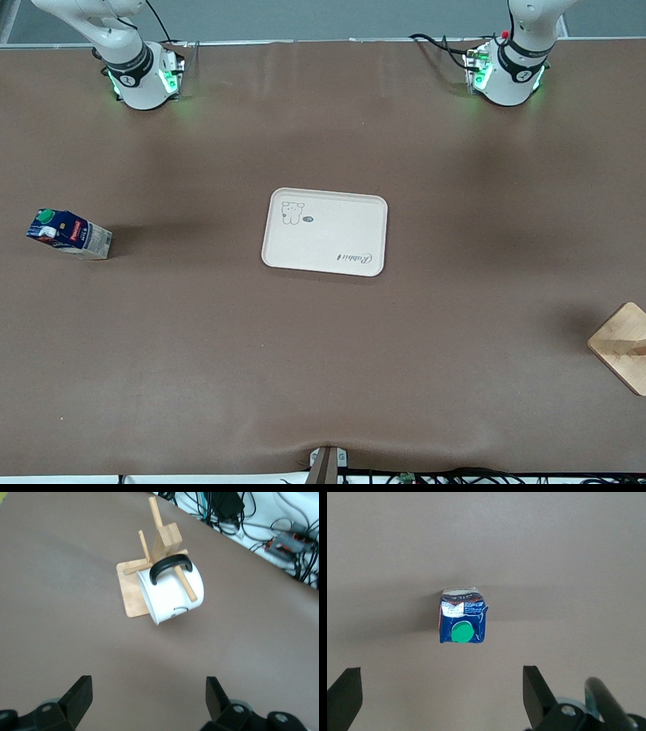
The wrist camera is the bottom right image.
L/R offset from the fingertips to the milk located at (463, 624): Right: 17 mm
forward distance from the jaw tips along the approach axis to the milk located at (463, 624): 237 mm
